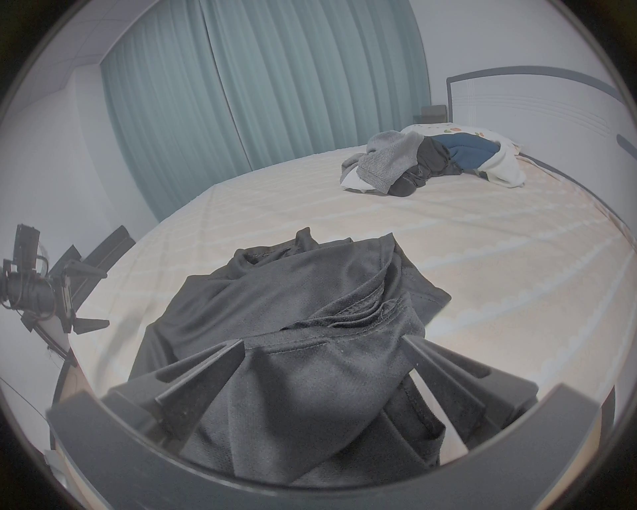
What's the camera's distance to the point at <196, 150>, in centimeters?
128.5 cm or so.
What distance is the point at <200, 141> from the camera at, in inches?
Its depth is about 48.8 in.
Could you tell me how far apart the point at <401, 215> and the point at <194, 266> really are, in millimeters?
approx 388 mm
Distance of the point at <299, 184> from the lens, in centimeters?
Close to 53.0 cm.
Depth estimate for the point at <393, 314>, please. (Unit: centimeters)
The camera is 12.4 cm from the point at <393, 314>.
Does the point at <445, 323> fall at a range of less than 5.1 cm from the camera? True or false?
false
